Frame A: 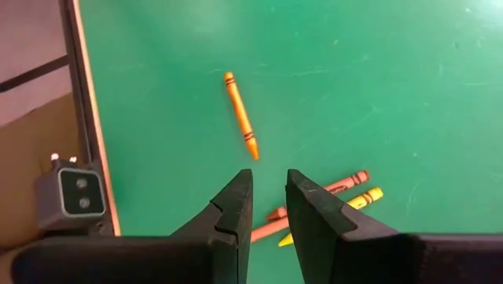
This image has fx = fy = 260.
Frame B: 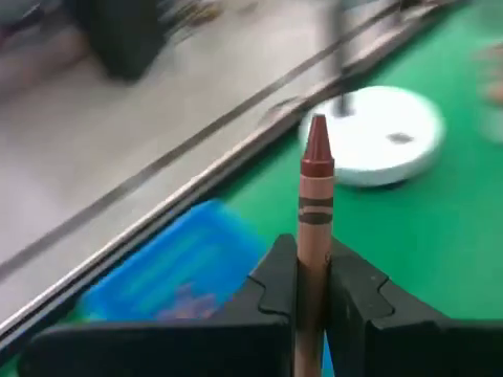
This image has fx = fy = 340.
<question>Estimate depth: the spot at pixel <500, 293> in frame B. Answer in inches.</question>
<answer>9.3 in</answer>
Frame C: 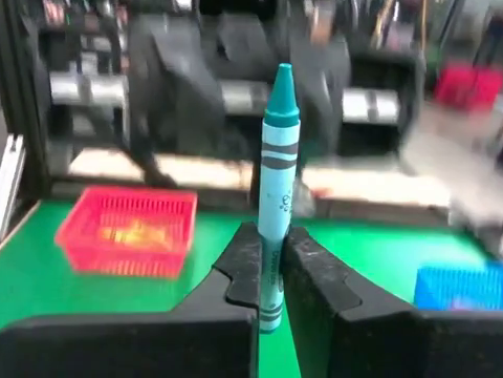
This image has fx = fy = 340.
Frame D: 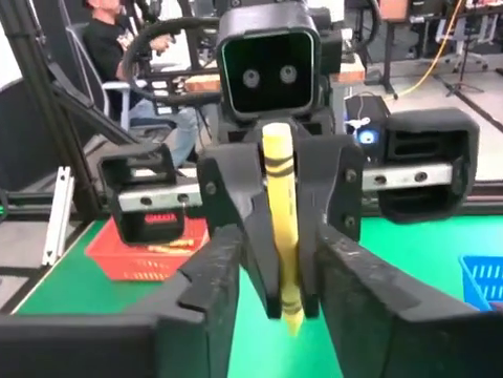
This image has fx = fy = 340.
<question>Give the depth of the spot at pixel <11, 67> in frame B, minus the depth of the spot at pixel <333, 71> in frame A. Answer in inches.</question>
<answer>96.6 in</answer>
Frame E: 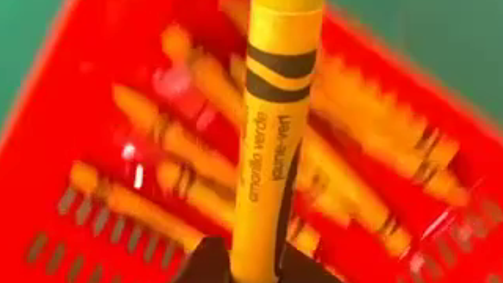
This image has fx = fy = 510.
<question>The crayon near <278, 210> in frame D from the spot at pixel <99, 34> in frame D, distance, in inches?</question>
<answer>72.7 in</answer>
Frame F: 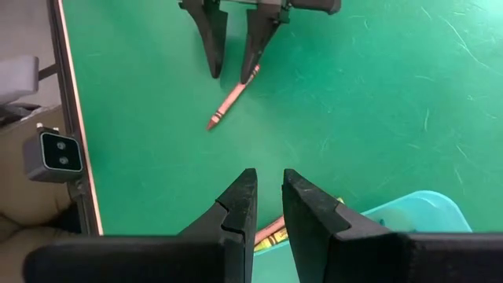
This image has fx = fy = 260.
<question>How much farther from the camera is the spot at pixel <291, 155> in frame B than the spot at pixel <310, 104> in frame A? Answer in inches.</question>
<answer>5.1 in</answer>
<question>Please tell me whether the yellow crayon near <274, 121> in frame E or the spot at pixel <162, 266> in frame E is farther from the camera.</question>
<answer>the spot at pixel <162, 266> in frame E</answer>
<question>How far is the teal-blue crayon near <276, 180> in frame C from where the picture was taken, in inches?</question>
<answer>3.3 in</answer>
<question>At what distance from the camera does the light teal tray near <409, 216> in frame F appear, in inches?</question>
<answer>8.5 in</answer>
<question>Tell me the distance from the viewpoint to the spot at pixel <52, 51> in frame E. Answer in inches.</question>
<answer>4.2 in</answer>
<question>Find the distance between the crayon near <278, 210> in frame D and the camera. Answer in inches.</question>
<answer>4.3 in</answer>
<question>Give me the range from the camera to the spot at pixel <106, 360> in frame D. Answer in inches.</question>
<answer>1.3 in</answer>
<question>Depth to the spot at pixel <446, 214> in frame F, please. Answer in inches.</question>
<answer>6.5 in</answer>
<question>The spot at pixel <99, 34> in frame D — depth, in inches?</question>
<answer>63.9 in</answer>
